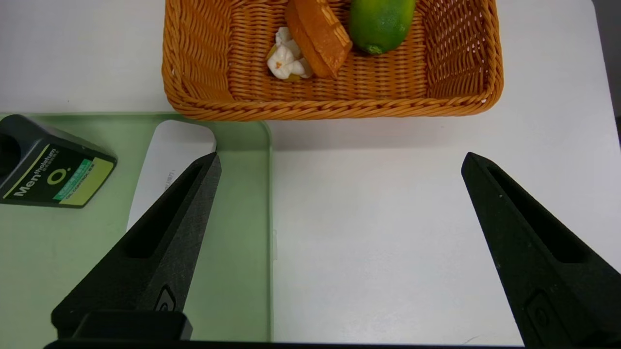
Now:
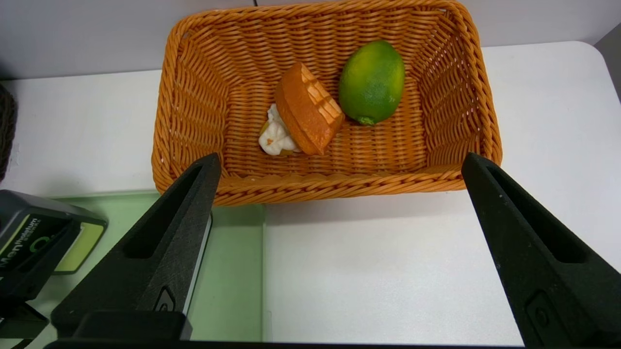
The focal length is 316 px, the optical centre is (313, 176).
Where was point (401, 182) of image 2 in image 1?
[411, 105]
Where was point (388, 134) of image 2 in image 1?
[391, 67]
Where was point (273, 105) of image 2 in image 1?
[282, 29]
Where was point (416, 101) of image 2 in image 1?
[420, 35]
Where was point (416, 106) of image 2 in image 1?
[420, 41]
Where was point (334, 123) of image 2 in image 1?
[347, 47]
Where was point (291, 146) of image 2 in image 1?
[300, 71]
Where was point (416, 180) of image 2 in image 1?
[424, 104]
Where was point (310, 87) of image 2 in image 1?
[323, 9]
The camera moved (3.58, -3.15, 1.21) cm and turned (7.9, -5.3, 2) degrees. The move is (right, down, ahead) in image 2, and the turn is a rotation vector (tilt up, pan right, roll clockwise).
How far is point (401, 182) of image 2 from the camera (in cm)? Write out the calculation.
Same point in image 1: (411, 105)
Lens distortion: small
Without the rotation = (411, 105) rotated by (-7.9, 5.3, -2) degrees = (440, 144)
Parallax in x = 440 - 401 = 39 px
Pixels from centre = 440 - 313 = 127 px
Depth = (focal length × move right - pixels from centre × move ahead) / parallax = (316 × 3.58 - 127 × 1.21) / 39 = (1131.28 - 153.67) / 39 = 977.61 / 39 = 25.1 cm
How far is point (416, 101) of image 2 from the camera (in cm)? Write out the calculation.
Same point in image 1: (420, 35)
Lens distortion: small
Without the rotation = (420, 35) rotated by (-7.9, 5.3, -2) degrees = (443, 77)
Parallax in x = 443 - 416 = 27 px
Pixels from centre = 443 - 313 = 130 px
Depth = (focal length × move right - pixels from centre × move ahead) / parallax = (316 × 3.58 - 130 × 1.21) / 27 = (1131.28 - 157.3) / 27 = 973.98 / 27 = 36.1 cm
